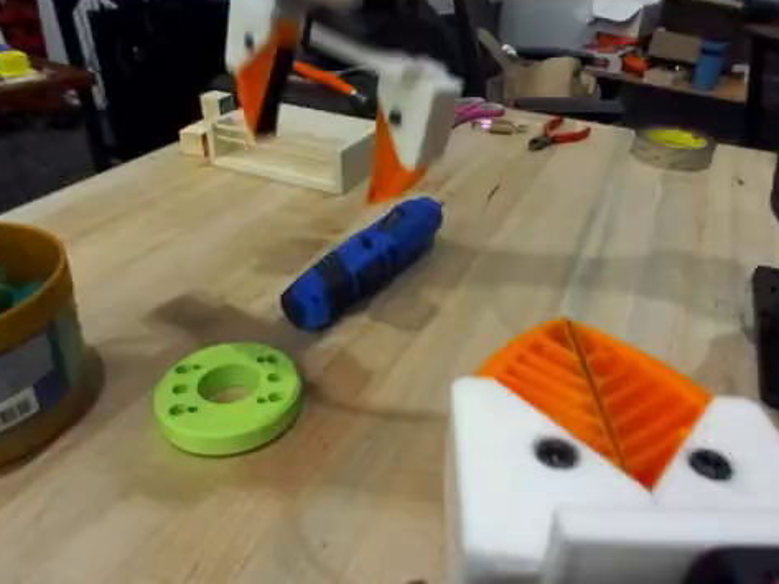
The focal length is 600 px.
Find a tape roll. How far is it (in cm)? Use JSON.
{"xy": [676, 148], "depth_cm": 77.9}
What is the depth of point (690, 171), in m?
0.786
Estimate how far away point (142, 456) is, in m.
0.352
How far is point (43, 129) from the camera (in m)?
3.247
